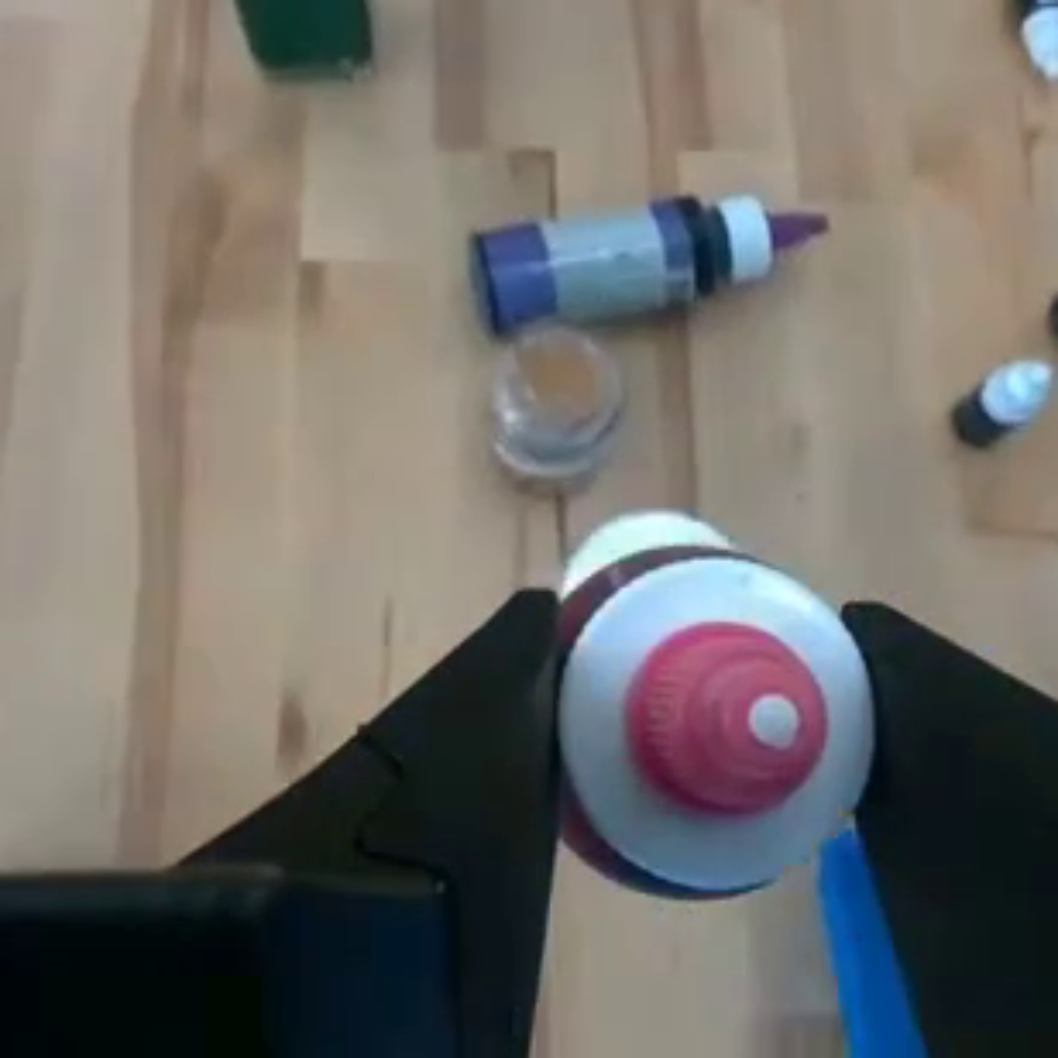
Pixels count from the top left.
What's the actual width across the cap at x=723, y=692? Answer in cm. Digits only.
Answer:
1.6
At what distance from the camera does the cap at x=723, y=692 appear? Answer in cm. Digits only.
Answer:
8.6
